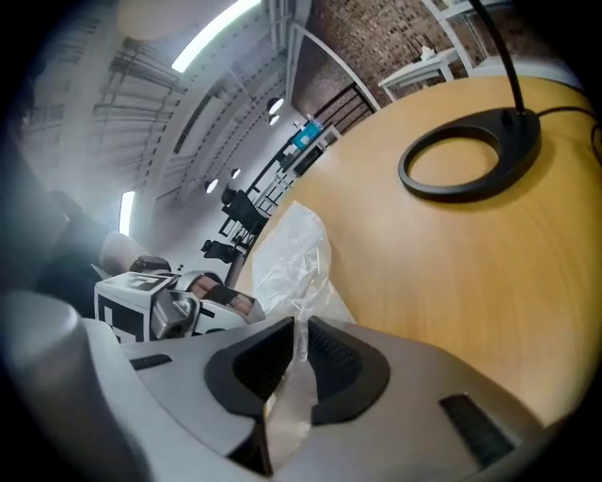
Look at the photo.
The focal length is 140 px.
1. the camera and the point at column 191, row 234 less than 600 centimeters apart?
Yes
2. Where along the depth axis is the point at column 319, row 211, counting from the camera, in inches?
About 11.4 inches
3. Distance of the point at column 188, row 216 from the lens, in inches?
About 143.7 inches
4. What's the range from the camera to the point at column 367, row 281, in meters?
About 0.129 meters
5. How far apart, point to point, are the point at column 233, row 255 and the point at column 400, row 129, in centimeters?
About 310.6 centimeters
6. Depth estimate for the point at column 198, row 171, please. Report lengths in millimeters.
About 3396 millimeters
